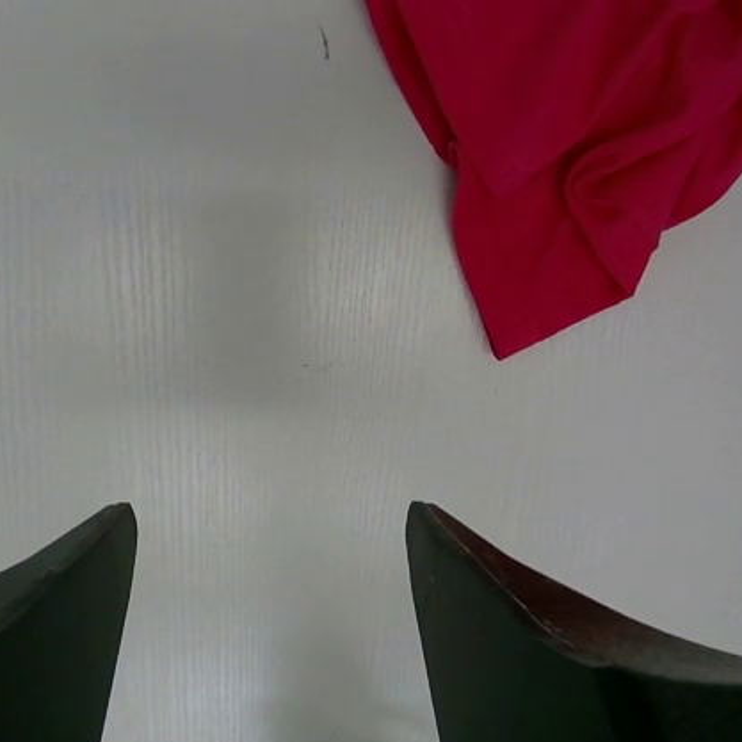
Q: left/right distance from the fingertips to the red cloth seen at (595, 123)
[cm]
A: For the red cloth seen at (595, 123): 13.7 cm right.
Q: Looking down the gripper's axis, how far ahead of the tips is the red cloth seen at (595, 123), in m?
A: Still 0.207 m.
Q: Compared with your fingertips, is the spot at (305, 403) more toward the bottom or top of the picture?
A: The spot at (305, 403) is nearer the top of the picture than the fingertips.
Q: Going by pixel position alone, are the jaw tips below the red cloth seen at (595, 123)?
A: Yes.
